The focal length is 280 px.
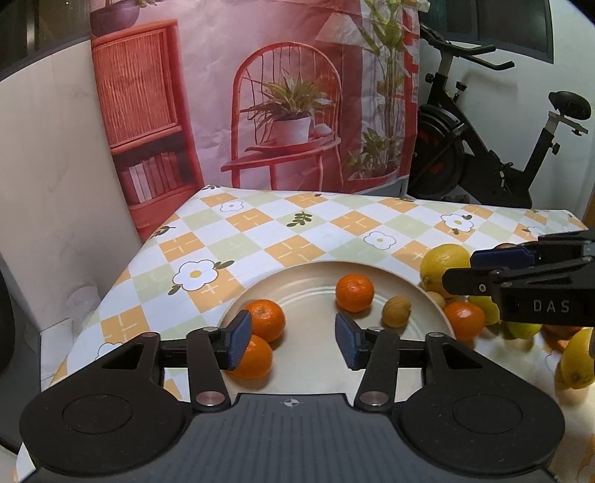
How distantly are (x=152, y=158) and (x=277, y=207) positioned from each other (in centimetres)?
38.8

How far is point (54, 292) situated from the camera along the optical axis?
2.641 ft

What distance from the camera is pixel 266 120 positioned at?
74.0 centimetres

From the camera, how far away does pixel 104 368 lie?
0.066m

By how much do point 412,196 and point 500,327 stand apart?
1324 mm

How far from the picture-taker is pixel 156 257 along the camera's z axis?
34.6 centimetres

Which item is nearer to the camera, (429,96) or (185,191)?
(185,191)

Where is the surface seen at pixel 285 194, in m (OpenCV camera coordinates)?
(-0.012, -0.098, 0.483)

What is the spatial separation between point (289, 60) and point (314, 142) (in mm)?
293

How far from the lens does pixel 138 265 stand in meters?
0.335

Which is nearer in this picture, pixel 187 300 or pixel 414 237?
pixel 187 300

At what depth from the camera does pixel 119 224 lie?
87.7cm

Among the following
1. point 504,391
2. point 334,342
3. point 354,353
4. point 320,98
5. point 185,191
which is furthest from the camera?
point 320,98

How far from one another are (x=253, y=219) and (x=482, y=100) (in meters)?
1.461

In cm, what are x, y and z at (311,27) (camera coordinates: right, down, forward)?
(5.8, -68.1, 64.4)

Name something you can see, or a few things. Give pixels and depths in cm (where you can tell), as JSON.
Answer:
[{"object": "checked flower tablecloth", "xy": [297, 230], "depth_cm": 38.3}, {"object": "mandarin", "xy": [465, 321], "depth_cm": 20.1}, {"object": "small brown fruit", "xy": [396, 312], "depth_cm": 22.1}, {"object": "beige plate", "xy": [309, 271], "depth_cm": 27.7}, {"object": "printed backdrop", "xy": [260, 93], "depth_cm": 68.5}, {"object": "exercise bike", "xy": [483, 148]}]

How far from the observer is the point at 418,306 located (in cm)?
23.3

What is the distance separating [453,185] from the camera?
1.205 m
